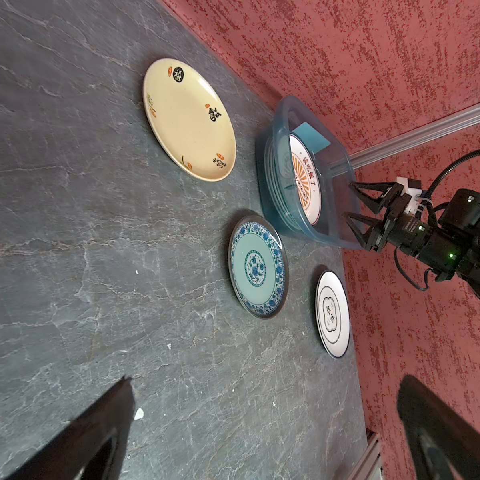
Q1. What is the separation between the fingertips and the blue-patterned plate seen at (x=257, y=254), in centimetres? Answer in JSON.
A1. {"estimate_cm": 35}

